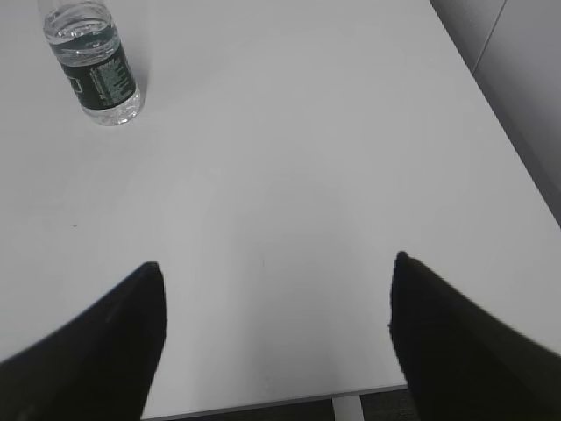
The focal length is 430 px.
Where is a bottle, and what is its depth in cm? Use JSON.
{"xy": [95, 67], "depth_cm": 39.6}
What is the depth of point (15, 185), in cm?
41.3
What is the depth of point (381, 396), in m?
0.318
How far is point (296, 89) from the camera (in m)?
0.491
